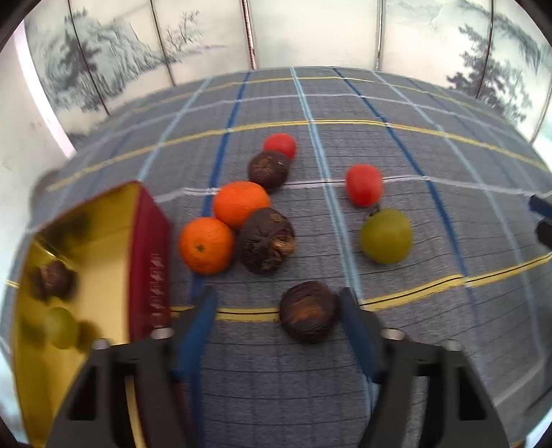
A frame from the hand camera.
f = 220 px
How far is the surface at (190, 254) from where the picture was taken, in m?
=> 0.126 metres
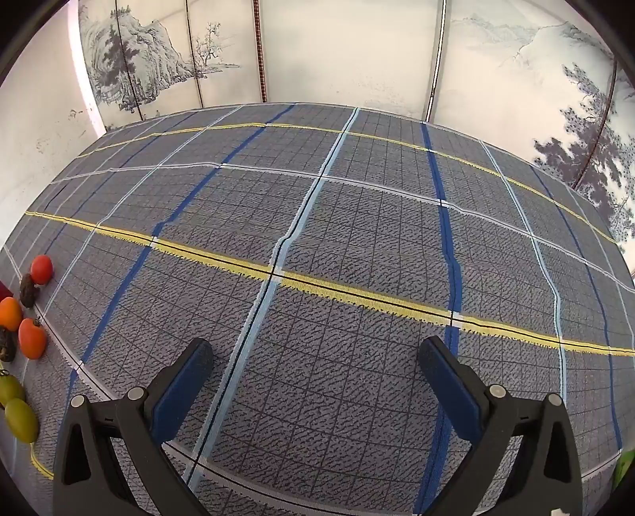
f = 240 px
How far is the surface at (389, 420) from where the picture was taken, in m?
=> 0.091 metres
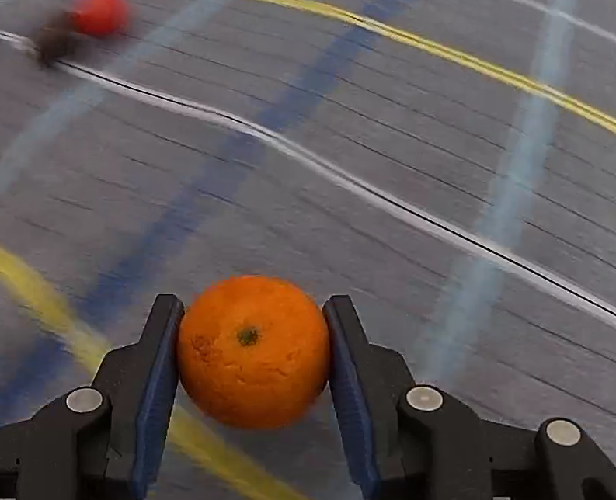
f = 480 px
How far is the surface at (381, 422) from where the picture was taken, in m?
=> 0.080 metres
